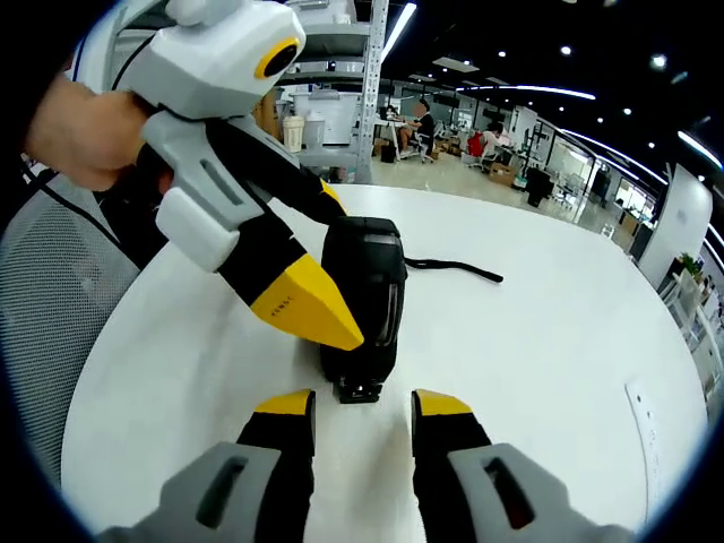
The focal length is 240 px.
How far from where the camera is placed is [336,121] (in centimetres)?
87.1

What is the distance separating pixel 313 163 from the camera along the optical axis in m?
0.82

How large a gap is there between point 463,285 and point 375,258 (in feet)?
0.49

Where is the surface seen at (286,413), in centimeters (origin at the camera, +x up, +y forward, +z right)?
(-5.3, 8.0, -3.1)

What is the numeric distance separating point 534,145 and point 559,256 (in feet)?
19.21

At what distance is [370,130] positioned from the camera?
75.3 cm

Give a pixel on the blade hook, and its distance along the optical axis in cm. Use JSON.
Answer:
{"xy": [359, 391], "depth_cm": 12.9}

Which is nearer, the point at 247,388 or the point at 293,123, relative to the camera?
the point at 247,388

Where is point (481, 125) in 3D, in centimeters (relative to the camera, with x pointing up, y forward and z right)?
(387.2, 458.0, 290.2)

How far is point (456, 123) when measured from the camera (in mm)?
4700

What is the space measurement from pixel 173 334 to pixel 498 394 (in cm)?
25.9

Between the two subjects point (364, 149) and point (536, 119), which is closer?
point (364, 149)

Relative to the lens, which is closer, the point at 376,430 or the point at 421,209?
the point at 376,430

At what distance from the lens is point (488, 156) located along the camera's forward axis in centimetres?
405.5

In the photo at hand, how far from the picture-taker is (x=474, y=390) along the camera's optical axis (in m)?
0.14

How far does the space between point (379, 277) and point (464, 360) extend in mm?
104

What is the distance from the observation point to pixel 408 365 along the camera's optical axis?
0.16 m

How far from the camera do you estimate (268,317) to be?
2.90 inches
